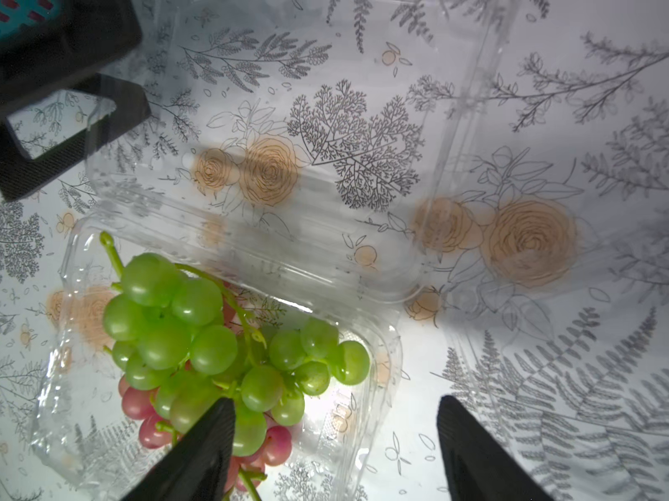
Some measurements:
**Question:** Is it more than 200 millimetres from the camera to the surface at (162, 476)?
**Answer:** no

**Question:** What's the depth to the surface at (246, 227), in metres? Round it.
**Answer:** I'd estimate 0.18 metres.

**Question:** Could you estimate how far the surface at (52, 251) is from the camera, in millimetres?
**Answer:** About 228 millimetres.

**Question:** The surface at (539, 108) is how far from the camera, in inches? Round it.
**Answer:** Approximately 5 inches.

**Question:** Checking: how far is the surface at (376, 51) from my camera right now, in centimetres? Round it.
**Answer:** Its depth is about 16 centimetres.

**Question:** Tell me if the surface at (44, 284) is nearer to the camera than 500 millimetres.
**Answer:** yes

